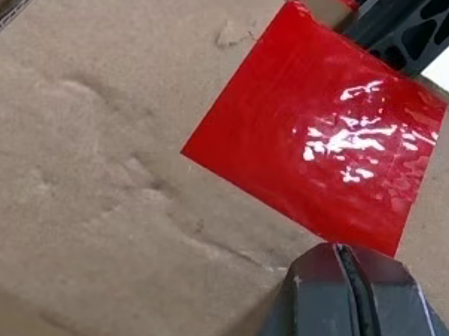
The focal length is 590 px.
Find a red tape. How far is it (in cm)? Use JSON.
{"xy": [317, 128], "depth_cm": 12.2}
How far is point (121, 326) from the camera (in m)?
0.09
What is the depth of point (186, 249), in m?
0.10
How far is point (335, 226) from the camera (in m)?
0.11
